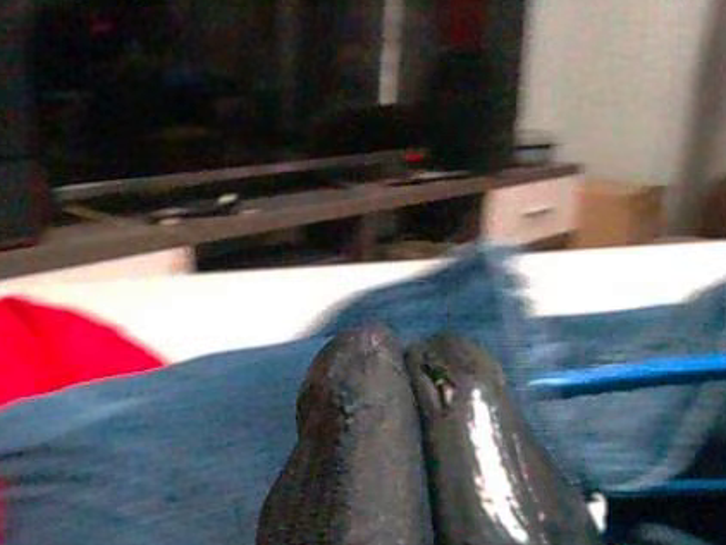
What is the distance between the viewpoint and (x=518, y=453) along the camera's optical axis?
6.9 centimetres

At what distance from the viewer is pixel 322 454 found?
0.067 metres

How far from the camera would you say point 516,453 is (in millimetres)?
69

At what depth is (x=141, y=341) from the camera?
56.6cm

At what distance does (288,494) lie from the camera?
2.61 inches

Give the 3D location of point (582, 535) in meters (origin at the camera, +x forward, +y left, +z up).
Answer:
(0.064, -0.020, -0.024)

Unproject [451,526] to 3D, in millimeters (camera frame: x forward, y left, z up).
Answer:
(62, -8, -23)

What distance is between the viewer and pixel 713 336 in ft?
0.609

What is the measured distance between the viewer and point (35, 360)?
1.449 ft

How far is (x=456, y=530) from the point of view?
0.062 metres

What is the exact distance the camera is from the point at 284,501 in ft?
0.217
